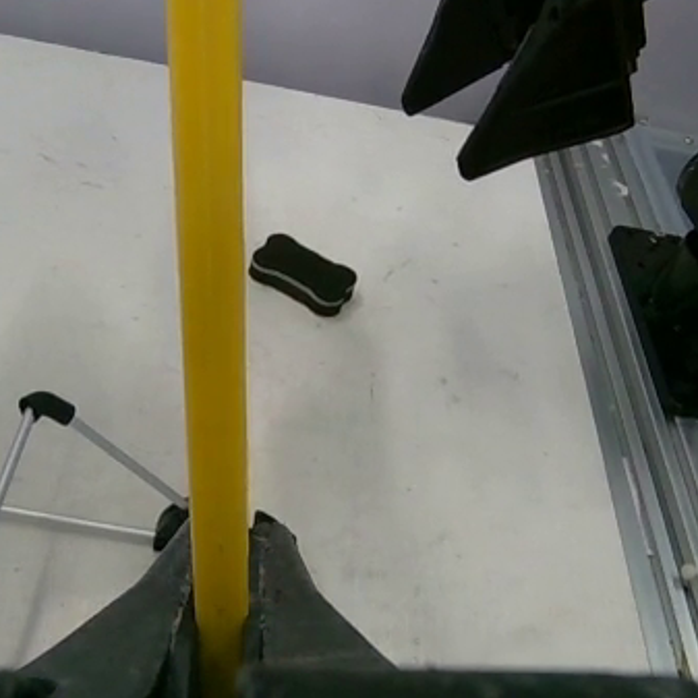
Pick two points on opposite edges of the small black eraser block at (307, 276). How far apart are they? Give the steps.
Actual span ~ 7.3 cm
Edges: (257, 250), (349, 299)
Span in pixels = sqrt((349 - 257)**2 + (299 - 250)**2) = 104 px
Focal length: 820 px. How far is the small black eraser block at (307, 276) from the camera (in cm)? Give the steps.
Distance from the camera = focal length * actual span / span in pixels = 820 * 7.3 / 104 = 57.6 cm
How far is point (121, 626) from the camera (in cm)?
9.4
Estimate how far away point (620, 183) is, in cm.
74.1
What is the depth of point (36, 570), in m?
0.412
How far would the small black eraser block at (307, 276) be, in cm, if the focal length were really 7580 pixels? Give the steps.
Distance from the camera = focal length * actual span / span in pixels = 7580 * 7.3 / 104 = 532.1 cm
